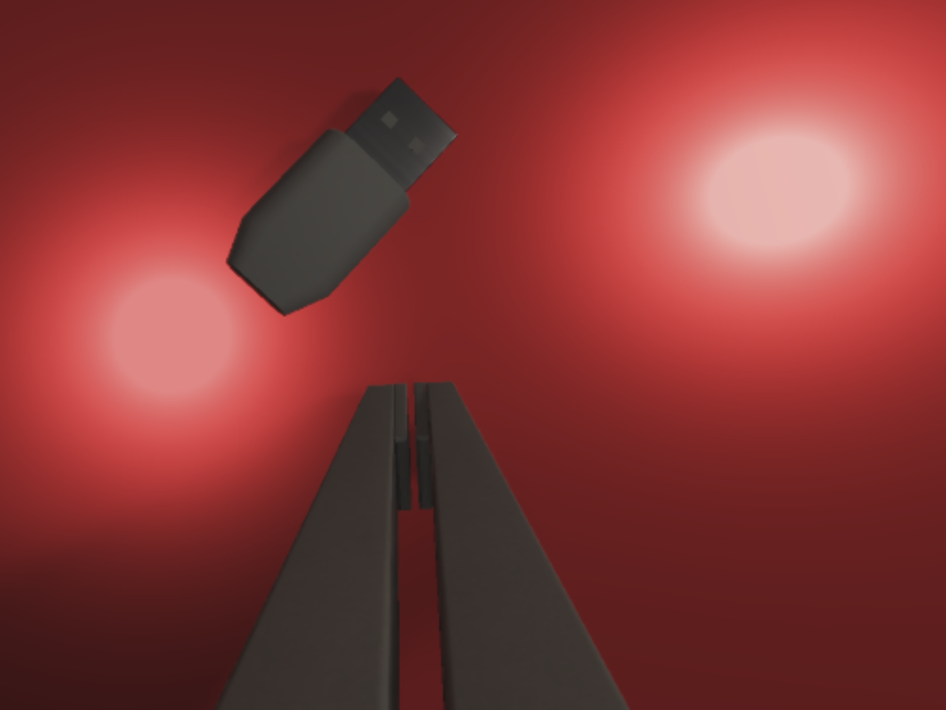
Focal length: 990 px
Operator: What is the separation between the fingertips and the point at 191,138 in cm?
Robot: 4.9
Operator: Report fingertip-to-USB stick located at 338,200 range. I need it in cm.
Robot: 3.2
